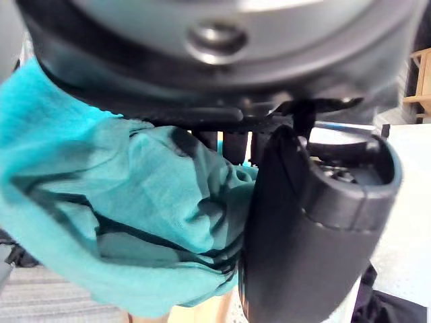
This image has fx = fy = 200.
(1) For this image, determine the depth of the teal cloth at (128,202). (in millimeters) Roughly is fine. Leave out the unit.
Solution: 68
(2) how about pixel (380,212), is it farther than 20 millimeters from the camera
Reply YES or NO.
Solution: YES
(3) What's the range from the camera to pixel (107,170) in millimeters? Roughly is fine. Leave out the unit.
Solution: 64
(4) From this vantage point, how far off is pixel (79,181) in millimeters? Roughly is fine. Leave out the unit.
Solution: 62
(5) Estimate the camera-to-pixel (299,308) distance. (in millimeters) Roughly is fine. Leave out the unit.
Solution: 59
